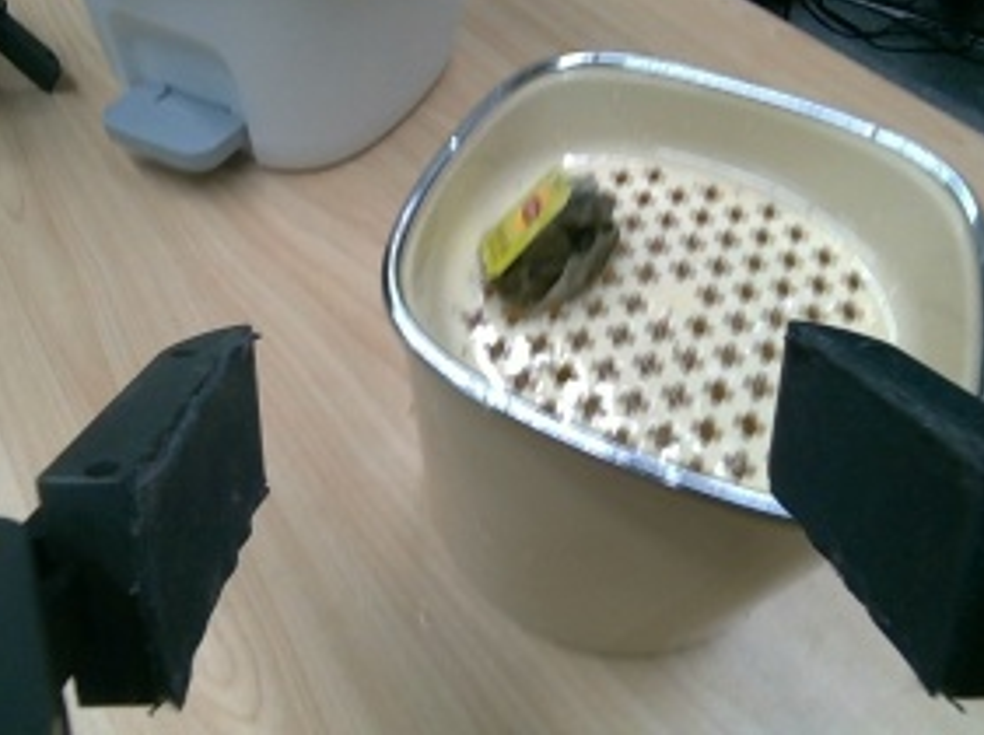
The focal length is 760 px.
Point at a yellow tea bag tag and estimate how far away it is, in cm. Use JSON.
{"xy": [527, 218], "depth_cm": 20.8}
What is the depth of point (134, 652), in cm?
6.8
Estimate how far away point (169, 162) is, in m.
0.362
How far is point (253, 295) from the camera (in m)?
0.341
